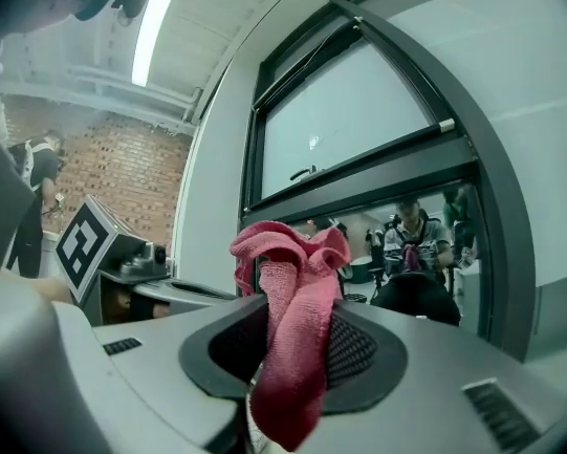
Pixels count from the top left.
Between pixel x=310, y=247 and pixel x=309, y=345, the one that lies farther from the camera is pixel x=310, y=247.
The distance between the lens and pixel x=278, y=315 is 9 cm.
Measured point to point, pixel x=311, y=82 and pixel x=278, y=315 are 103 cm apart.
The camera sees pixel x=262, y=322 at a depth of 8 cm.
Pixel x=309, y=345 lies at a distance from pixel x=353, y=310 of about 3 cm.
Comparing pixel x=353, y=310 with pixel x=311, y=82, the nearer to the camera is pixel x=353, y=310.
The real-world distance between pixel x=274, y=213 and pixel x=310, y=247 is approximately 50 cm.
